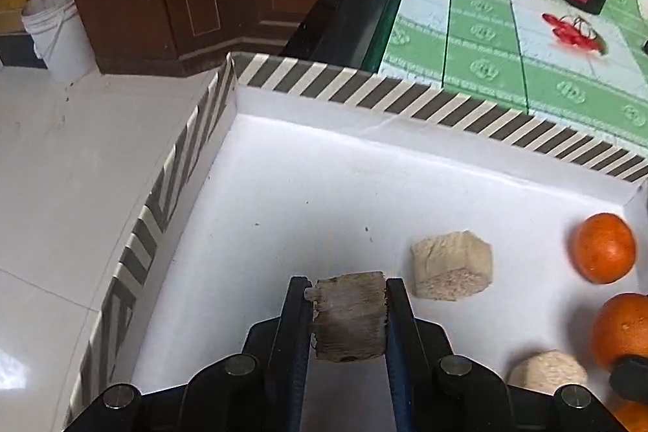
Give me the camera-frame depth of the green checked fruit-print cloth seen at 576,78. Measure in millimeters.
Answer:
257 millimeters.
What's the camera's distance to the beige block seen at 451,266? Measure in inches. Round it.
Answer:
5 inches.
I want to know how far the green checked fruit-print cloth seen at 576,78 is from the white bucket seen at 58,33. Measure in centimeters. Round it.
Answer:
166 centimeters.
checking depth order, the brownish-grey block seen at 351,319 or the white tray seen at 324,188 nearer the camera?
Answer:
The brownish-grey block.
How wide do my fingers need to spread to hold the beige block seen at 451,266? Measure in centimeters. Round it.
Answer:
3 centimeters.
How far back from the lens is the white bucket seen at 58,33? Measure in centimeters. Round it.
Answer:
116 centimeters.
